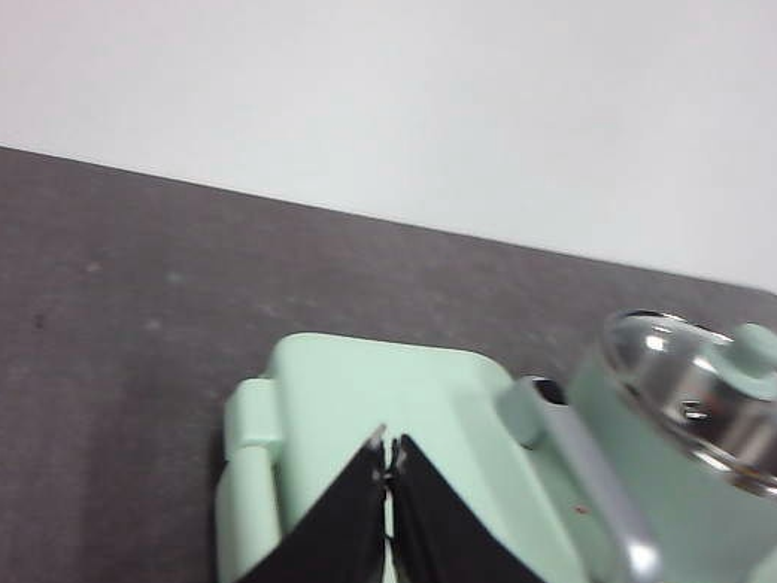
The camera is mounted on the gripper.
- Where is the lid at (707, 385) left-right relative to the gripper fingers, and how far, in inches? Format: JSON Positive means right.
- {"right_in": 7.2}
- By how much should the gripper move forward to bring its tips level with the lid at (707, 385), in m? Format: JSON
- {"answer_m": 0.246}
